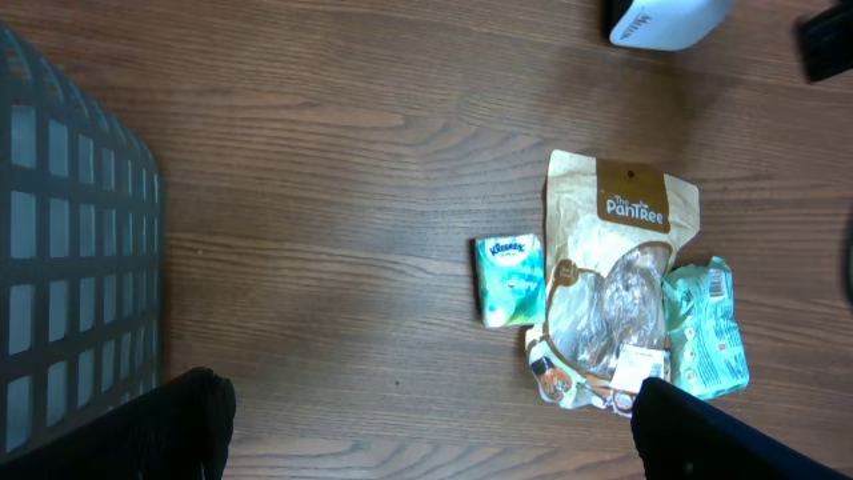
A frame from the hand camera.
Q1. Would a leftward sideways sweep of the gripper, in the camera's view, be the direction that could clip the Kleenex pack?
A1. no

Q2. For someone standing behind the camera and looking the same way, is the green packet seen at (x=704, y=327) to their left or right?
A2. right

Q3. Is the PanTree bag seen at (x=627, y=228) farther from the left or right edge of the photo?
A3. left

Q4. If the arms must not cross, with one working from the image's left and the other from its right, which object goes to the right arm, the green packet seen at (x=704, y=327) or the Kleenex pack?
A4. the green packet

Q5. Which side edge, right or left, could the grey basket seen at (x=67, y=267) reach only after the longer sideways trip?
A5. right

